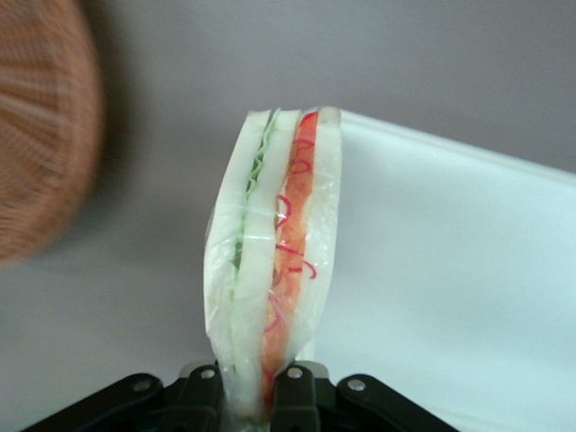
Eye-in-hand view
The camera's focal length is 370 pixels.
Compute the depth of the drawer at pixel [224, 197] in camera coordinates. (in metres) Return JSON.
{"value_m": null}
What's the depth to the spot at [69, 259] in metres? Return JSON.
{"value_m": 0.343}
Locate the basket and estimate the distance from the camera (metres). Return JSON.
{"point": [31, 136], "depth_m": 0.291}
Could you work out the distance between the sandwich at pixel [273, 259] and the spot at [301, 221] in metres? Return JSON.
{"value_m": 0.019}
